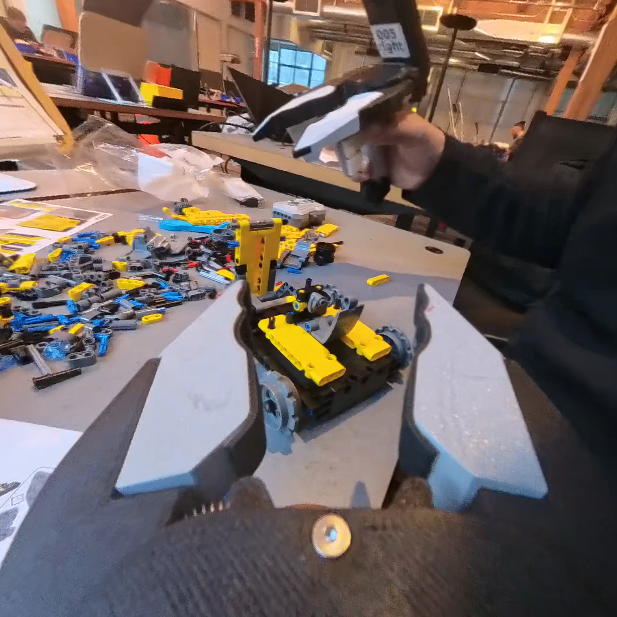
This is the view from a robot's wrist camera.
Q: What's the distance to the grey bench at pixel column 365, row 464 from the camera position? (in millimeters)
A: Its depth is about 192 millimeters.
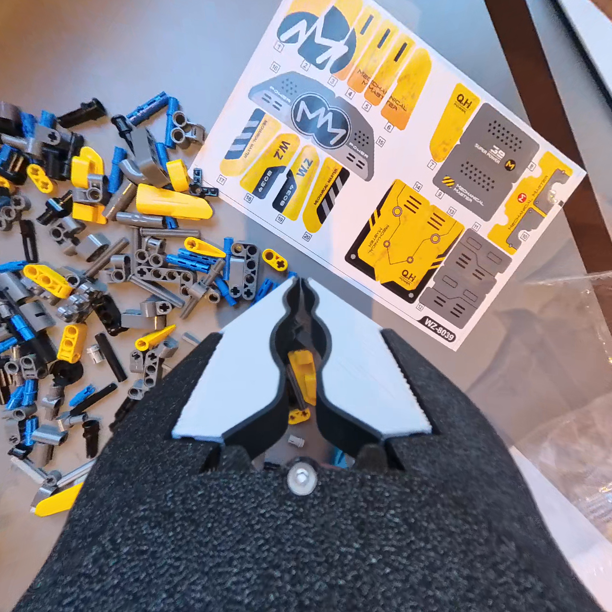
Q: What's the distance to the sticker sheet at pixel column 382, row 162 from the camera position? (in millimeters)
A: Its depth is about 153 millimeters.
